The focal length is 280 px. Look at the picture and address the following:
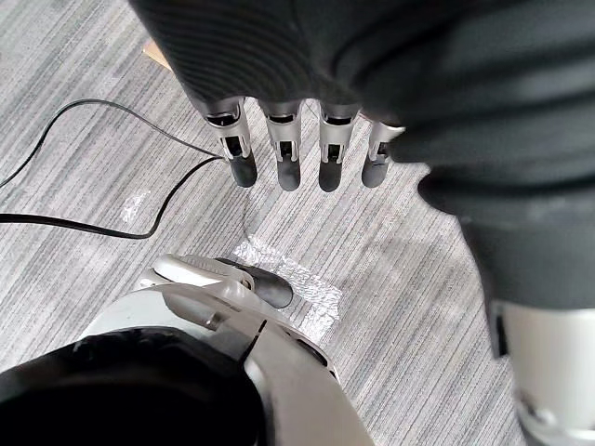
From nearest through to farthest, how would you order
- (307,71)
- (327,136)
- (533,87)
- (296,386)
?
(533,87) < (307,71) < (296,386) < (327,136)

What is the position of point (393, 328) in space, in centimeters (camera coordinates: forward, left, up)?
(58.9, -18.1, -20.0)

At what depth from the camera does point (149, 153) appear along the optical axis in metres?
0.575

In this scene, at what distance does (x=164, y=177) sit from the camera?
1.883 ft

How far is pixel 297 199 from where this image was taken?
1.933 feet

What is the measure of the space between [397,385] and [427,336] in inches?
4.58

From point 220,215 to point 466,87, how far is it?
22.31 inches

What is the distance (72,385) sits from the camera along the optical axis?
0.289 feet

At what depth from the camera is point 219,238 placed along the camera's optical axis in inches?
22.54

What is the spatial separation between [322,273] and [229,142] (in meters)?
0.464

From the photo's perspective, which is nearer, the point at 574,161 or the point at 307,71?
the point at 574,161

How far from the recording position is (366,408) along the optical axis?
57.8 centimetres

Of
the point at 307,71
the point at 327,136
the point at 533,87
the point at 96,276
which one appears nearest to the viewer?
the point at 533,87

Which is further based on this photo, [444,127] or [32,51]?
[32,51]

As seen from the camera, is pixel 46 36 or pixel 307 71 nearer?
pixel 307 71

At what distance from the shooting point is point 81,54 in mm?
578

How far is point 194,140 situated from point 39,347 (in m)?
0.515

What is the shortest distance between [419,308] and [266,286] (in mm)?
325

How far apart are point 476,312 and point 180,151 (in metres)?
0.709

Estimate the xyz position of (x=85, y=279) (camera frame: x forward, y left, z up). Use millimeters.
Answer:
(558, 437, -93)

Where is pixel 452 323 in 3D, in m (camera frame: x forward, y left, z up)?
(0.601, -0.308, -0.194)

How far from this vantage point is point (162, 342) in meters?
0.120

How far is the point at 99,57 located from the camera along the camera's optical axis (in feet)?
1.907
